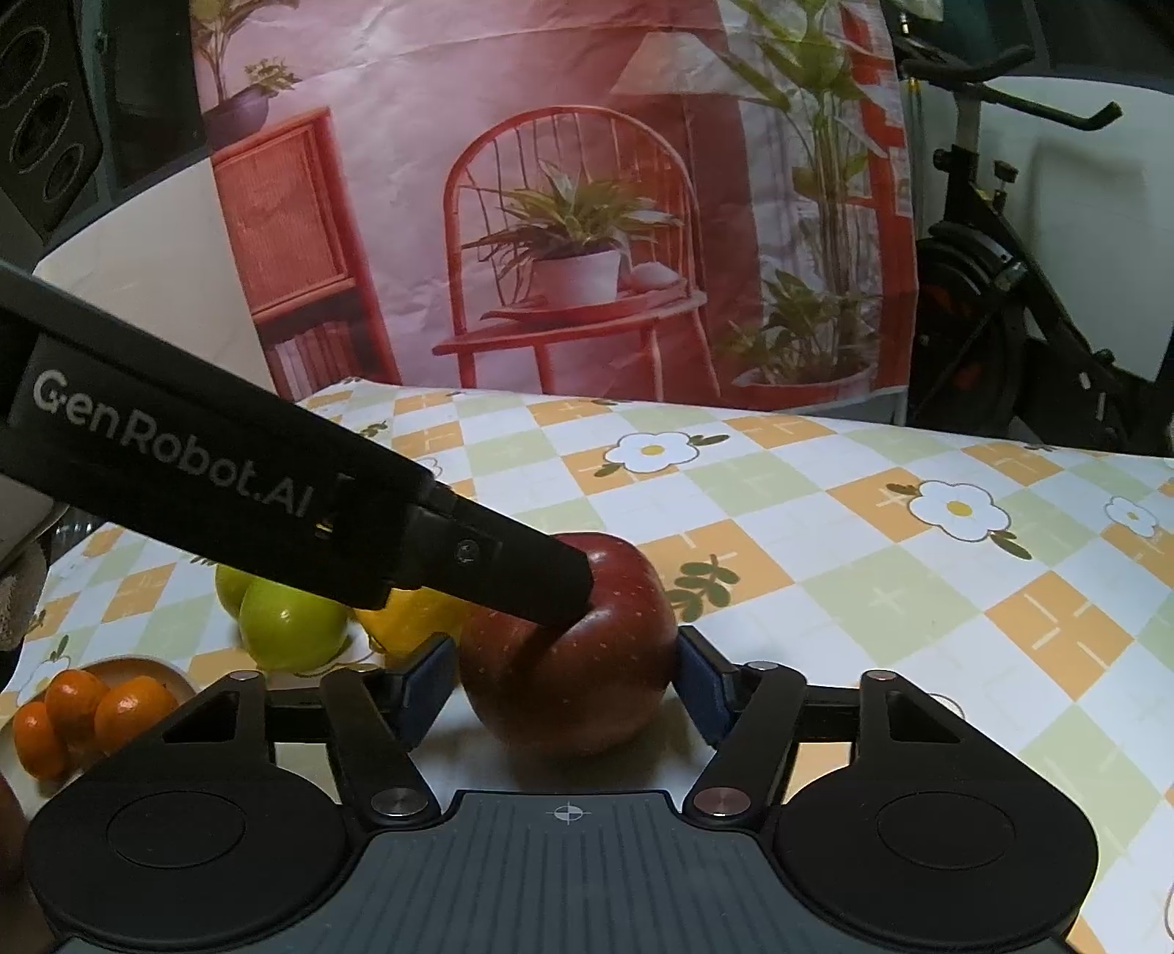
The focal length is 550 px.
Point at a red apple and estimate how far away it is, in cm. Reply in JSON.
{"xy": [588, 676], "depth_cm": 12.2}
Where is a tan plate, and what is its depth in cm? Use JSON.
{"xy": [147, 665], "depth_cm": 18.1}
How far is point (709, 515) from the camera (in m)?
0.257
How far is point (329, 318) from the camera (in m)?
0.758
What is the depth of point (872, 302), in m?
0.905
